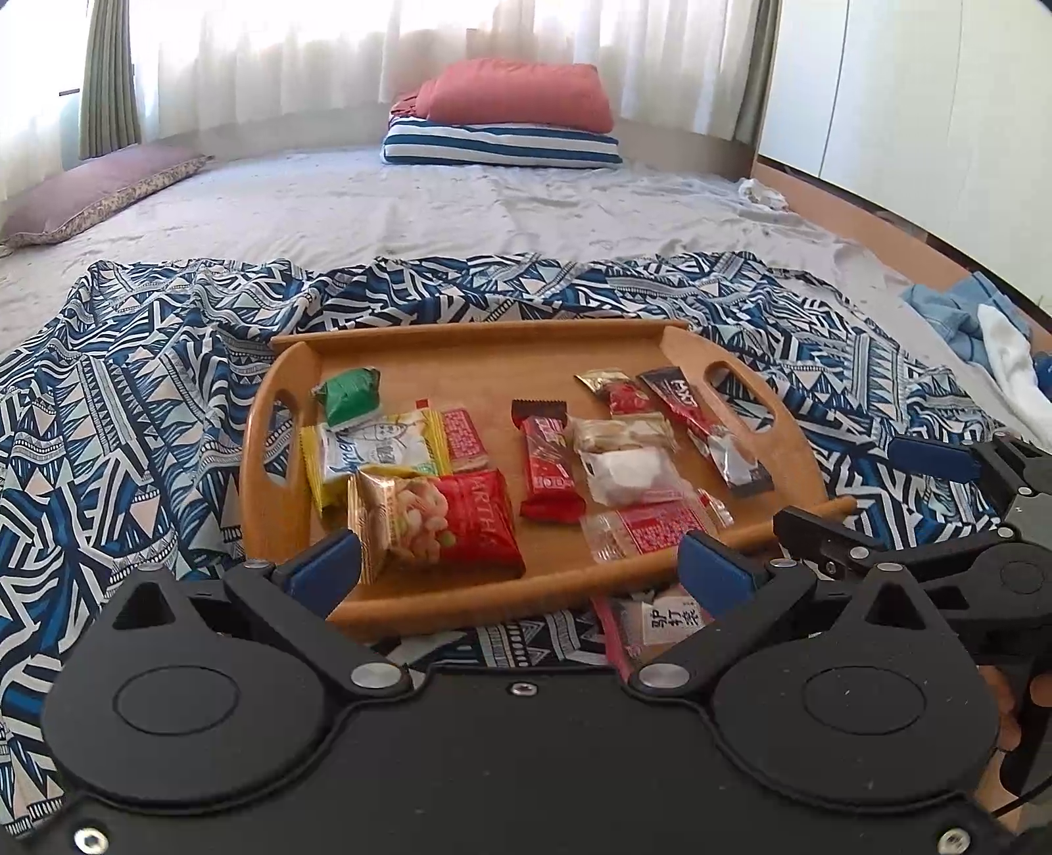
**If a short strip of tape had to go all the way around its width, which is it less likely to reach around, the green packet located at <348, 396> or the red pillow located at <473, 90>?**
the red pillow

**If a lid made to fit the red pillow located at <473, 90> were put over the green packet located at <348, 396>, would it be too small?**
no

